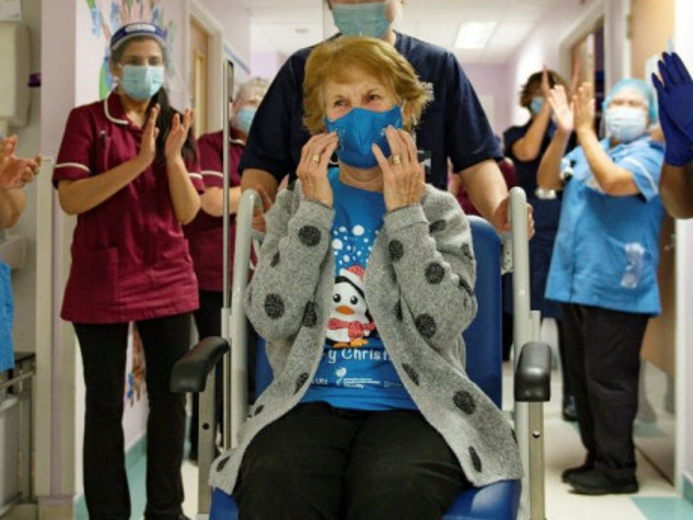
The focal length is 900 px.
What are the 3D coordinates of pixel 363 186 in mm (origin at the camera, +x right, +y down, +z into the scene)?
(32, -136, 1646)

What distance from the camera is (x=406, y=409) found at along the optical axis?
154 cm

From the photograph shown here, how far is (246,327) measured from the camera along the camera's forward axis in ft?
5.67

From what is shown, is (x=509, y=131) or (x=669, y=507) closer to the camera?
(x=669, y=507)

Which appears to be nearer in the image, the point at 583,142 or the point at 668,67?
the point at 668,67

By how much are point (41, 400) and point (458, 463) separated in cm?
196

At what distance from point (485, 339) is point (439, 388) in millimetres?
222

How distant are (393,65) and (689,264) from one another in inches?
84.0

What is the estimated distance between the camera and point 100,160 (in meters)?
2.64

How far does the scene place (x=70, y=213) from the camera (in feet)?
8.51

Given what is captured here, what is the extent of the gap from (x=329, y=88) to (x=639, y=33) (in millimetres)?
2919

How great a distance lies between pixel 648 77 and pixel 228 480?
3.01 metres

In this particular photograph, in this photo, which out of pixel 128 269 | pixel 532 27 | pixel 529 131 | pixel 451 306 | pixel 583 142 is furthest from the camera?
pixel 532 27

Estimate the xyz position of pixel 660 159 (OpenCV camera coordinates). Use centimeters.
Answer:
(113, -36, 320)

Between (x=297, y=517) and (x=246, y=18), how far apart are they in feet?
20.2

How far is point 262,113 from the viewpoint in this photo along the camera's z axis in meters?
2.01

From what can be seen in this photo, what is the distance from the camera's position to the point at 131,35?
2.58 m

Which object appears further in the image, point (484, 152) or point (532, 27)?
point (532, 27)

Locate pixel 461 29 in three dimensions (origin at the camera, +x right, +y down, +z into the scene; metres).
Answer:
(1.02, -2.03, 7.86)

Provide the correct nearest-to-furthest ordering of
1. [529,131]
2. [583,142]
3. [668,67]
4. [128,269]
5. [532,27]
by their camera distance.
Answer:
1. [668,67]
2. [128,269]
3. [583,142]
4. [529,131]
5. [532,27]

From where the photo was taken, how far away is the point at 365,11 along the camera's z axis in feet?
6.24

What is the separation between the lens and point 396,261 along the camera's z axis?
1.51m

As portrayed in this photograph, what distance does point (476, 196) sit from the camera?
1.98 m
